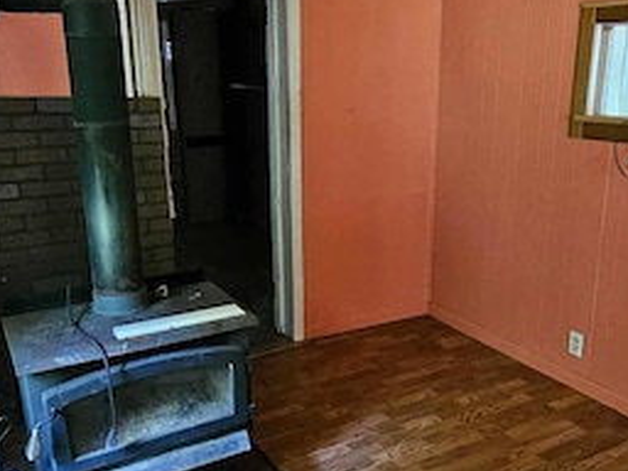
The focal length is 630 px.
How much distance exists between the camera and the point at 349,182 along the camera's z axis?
3.37 metres

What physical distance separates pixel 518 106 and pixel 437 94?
0.61 m

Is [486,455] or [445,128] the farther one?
[445,128]

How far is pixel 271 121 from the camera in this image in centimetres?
323

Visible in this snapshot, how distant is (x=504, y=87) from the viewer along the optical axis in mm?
3055

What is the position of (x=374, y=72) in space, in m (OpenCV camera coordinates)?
(0.33, -0.85, 3.29)

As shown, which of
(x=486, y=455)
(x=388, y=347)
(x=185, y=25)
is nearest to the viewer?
(x=486, y=455)

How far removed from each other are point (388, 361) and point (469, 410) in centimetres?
58

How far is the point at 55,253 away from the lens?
2.66m

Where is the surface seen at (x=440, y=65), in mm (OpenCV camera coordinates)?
(707, -933, 3454)

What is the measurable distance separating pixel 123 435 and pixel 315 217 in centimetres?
163

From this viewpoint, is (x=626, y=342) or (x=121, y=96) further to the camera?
(x=626, y=342)

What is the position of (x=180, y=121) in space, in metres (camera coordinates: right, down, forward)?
(-1.15, -0.99, 5.60)

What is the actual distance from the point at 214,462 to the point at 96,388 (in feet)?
1.70

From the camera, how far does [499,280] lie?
3248 millimetres

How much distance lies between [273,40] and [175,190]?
9.55ft

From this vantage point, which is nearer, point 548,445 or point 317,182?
point 548,445

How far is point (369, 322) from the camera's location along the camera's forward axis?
3.63m

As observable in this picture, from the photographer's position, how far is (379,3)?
322cm

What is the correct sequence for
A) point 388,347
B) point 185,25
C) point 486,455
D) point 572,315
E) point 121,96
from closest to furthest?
point 121,96, point 486,455, point 572,315, point 388,347, point 185,25

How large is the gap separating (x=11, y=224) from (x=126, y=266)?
803mm

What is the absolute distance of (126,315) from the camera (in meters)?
2.04

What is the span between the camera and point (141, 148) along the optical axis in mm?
2739
